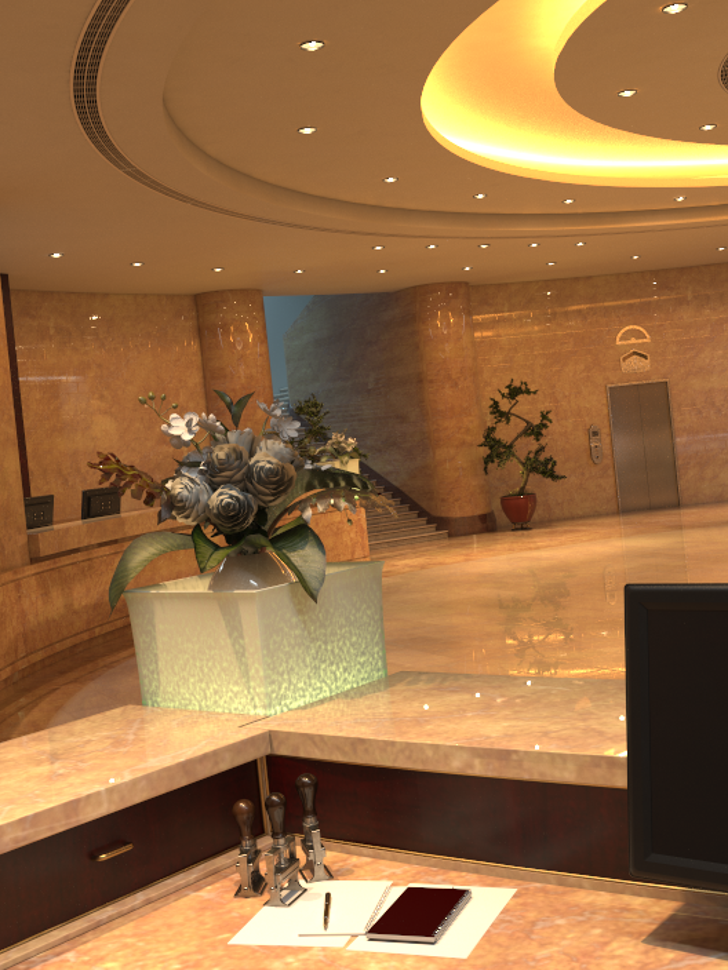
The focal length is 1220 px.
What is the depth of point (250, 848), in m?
2.041
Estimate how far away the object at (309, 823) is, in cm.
207.7
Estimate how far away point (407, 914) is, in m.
1.903
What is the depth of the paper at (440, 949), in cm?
186.1
